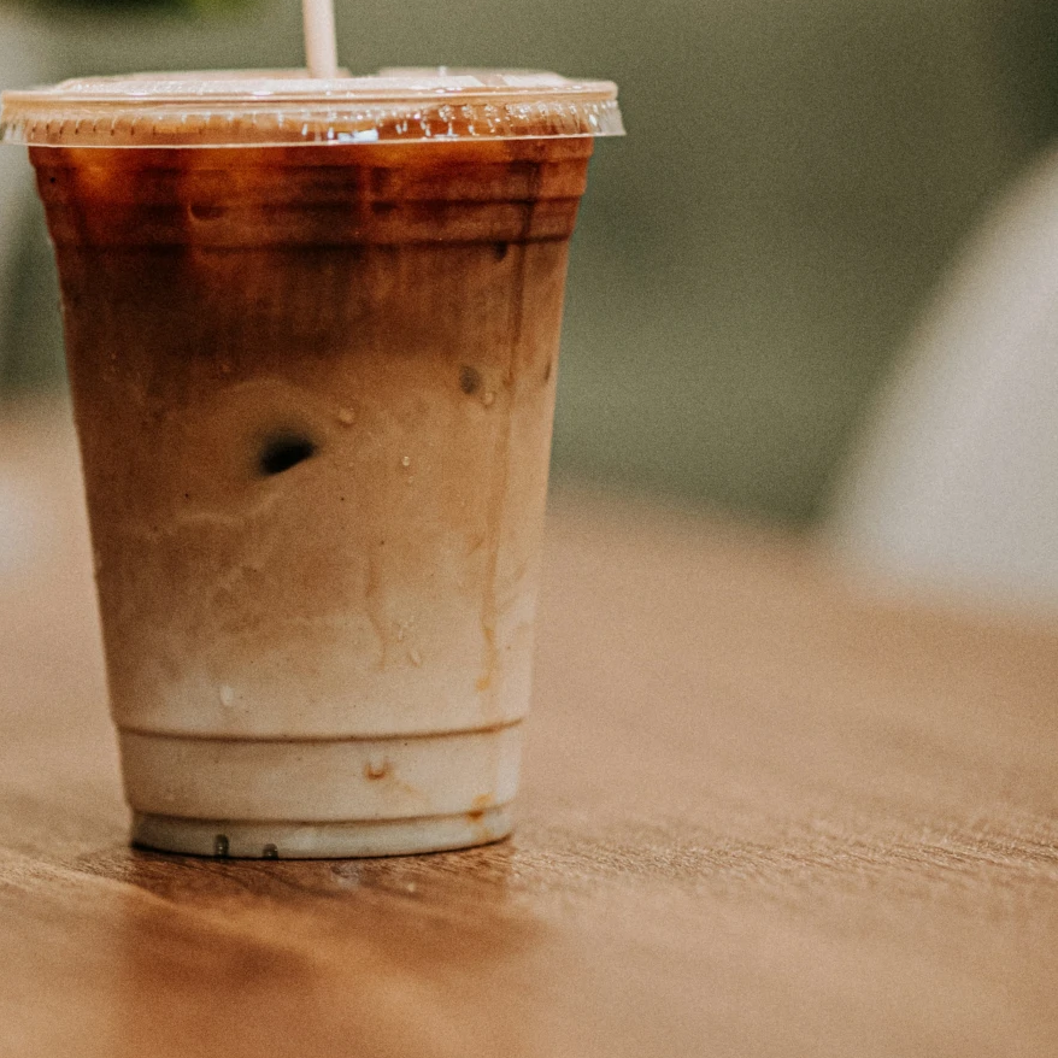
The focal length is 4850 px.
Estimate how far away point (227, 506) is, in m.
0.78
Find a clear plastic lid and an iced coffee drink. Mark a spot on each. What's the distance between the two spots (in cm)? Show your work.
Clear plastic lid: pixel (309, 110), depth ≈ 75.8 cm
Iced coffee drink: pixel (315, 436), depth ≈ 77.2 cm
Offset in the image plane ≈ 5.1 cm
Depth offset = 77.2 - 75.8 = 1.4 cm
Straight-line distance = √(offset in the image plane² + depth offset²) = √(5.1² + 1.4²) = 5.3 cm
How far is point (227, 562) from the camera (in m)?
0.78
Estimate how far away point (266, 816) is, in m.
0.79
